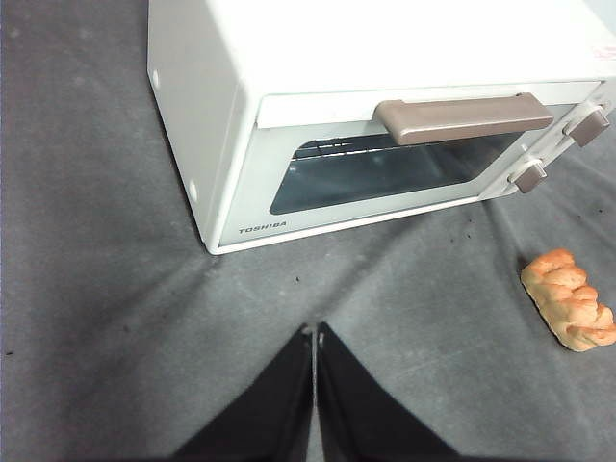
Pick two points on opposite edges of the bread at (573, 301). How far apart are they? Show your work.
True size ≈ 5.7 cm
Opposite edges: (545, 320), (593, 288)
Size in pixels = √((593 − 545)² + (320 − 288)²) = 58 px
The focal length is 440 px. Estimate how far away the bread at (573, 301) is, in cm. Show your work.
Depth = focal length × true size ÷ size in pixels = 440 × 5.7 ÷ 58 = 43.2 cm
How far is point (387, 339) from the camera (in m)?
0.397
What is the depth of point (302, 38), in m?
0.237
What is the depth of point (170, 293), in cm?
35.6
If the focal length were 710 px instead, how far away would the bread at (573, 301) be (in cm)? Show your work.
Depth = focal length × true size ÷ size in pixels = 710 × 5.7 ÷ 58 = 69.8 cm
